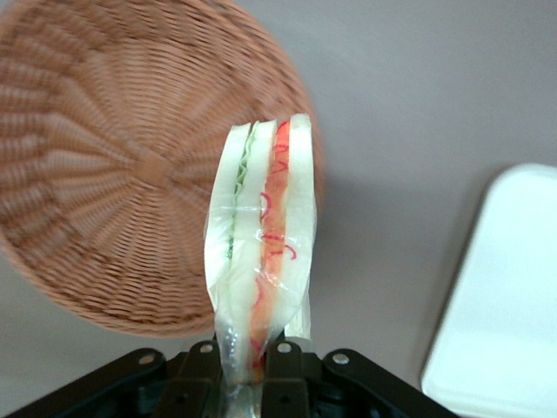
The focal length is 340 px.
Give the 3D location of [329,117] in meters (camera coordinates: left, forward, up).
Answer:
(-0.043, 0.298, 0.085)

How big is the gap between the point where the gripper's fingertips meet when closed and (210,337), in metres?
0.226

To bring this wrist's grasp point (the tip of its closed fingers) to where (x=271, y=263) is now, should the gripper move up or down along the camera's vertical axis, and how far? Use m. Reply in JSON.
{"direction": "up", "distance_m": 0.031}

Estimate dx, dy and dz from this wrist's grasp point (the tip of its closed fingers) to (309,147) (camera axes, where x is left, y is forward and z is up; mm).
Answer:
(-27, 15, 87)

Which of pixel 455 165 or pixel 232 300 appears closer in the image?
pixel 232 300

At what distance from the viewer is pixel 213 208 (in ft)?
0.522

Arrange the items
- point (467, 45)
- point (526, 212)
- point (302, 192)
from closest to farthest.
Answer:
point (302, 192)
point (467, 45)
point (526, 212)

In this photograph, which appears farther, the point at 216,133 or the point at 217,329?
the point at 216,133

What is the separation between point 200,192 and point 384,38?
8.04 inches

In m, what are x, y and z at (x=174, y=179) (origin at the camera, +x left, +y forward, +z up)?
(0.096, 0.304, 0.030)

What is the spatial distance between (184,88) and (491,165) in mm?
277

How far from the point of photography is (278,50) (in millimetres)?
232

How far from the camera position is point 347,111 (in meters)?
0.296

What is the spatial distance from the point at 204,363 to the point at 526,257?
33.3 cm

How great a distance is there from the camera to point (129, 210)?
1.038 feet

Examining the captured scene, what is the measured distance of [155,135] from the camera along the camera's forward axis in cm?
29.5

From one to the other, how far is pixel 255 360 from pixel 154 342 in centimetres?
28.9

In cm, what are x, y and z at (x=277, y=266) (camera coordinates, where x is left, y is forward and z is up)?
(0.2, 14.5, -2.3)

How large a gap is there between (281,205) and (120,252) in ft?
0.773

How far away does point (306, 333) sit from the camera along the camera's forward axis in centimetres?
15.2

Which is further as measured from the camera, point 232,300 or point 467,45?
point 467,45

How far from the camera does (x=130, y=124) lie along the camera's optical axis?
0.967 ft

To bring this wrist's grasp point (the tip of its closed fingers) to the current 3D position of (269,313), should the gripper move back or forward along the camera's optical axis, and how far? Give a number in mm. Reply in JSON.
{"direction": "back", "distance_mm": 26}

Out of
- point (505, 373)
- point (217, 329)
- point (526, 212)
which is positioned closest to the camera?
point (217, 329)

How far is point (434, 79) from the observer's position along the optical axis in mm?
285

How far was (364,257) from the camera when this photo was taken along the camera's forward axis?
331 mm

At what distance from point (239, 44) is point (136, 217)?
7.14 inches
